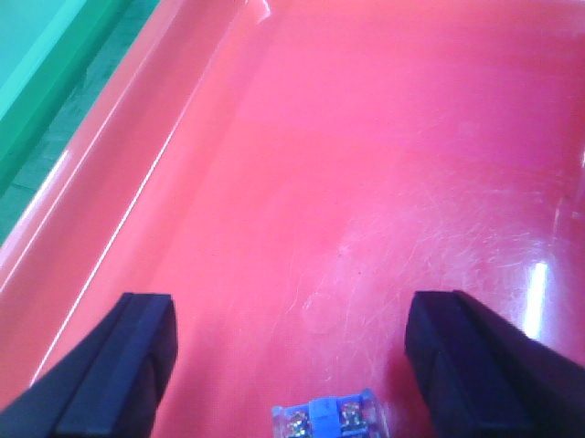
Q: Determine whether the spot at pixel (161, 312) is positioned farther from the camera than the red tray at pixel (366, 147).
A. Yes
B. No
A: B
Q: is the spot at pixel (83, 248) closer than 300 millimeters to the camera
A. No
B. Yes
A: B
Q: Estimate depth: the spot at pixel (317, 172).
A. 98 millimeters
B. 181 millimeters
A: B
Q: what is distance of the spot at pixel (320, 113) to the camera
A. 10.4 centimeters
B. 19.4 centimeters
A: B
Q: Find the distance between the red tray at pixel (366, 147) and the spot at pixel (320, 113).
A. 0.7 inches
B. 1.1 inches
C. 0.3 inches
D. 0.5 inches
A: B
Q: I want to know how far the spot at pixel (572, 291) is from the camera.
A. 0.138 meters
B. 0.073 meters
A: A
